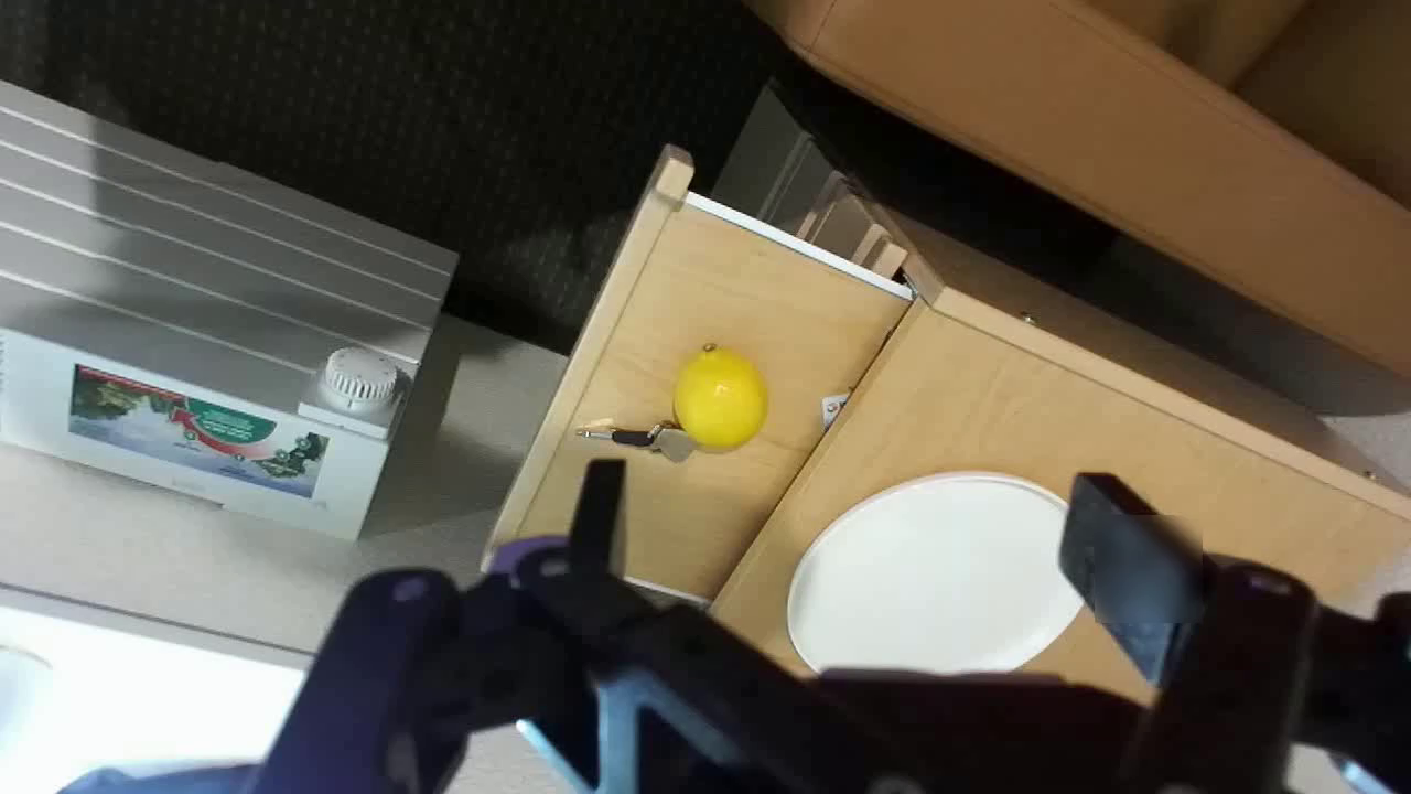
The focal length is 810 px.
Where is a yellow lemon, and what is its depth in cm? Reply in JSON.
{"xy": [722, 398], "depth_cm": 58.3}
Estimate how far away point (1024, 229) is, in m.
1.223
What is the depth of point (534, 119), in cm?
117.1
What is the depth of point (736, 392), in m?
0.582
